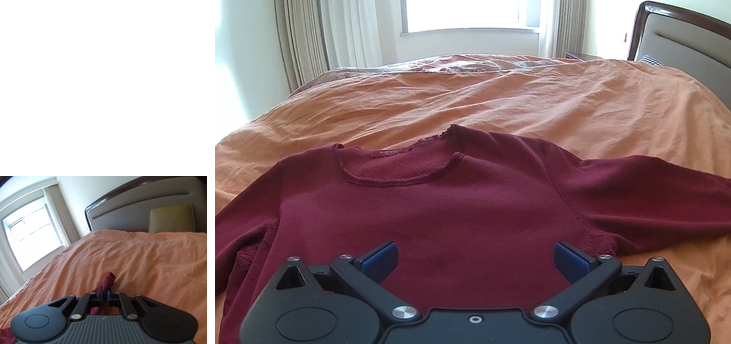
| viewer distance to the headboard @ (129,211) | 0.87 m |
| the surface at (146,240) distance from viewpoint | 0.30 m |
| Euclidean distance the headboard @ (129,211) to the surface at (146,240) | 0.76 m |
